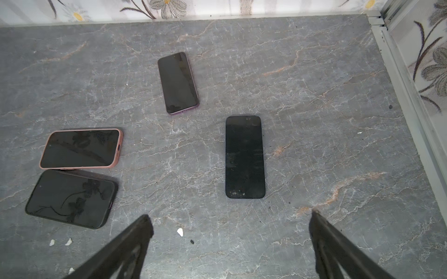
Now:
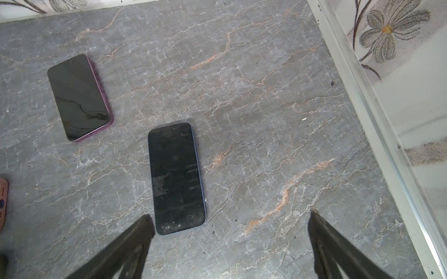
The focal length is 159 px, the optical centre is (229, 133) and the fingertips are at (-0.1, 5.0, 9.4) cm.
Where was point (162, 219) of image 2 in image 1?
[230, 186]
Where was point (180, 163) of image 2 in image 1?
[249, 146]
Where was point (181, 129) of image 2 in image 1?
[253, 120]
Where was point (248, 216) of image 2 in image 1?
[300, 202]
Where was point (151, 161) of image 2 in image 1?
[226, 140]
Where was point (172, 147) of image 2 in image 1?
[244, 133]
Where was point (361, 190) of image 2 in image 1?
[411, 206]
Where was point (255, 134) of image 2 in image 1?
[313, 136]
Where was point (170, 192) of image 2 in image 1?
[239, 166]
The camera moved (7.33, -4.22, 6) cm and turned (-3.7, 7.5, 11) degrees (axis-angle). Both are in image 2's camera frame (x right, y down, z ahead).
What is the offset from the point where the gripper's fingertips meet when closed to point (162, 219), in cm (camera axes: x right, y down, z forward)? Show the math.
Same point in image 1: (230, 186)
Lens distortion: small
Corrected for the turn = (230, 186) rotated by (3.7, -7.5, -11) degrees = (218, 176)
Parallax in x = 218 − 162 = 56 px
Pixels from centre = 218 − 229 = -11 px
Depth = (focal length × move right − pixels from centre × move ahead) ÷ parallax = (159 × 7.33 − (-11) × 6) ÷ 56 = (1165.47 − (-66)) ÷ 56 = 1231.47 ÷ 56 = 22.0 cm
Right of the camera ≈ -9.4 cm
Down from the camera ≈ 11.1 cm
From the fingertips = (right, down, depth) − fingertips = (-9.4, 11.1, 22.0) − (-0.1, 5.0, 9.4) = (-9.3, 6.1, 12.6) cm
Is that point where the fingertips would close? no
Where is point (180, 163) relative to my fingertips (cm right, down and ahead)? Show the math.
Same point in image 1: (249, 146)
Lens distortion: small
Corrected for the turn = (249, 146) rotated by (3.7, -7.5, -11) degrees = (229, 134)
Parallax in x = 229 − 180 = 49 px
Pixels from centre = 229 − 229 = 0 px
Depth = (focal length × move right − pixels from centre × move ahead) ÷ parallax = (159 × 7.33 − 0 × 6) ÷ 49 = (1165.47 − 0) ÷ 49 = 1165.47 ÷ 49 = 23.8 cm
Right of the camera ≈ -7.4 cm
Down from the camera ≈ 4.1 cm
From the fingertips = (right, down, depth) − fingertips = (-7.4, 4.1, 23.8) − (-0.1, 5.0, 9.4) = (-7.3, -0.9, 14.4) cm
Is that point where the fingertips would close? no
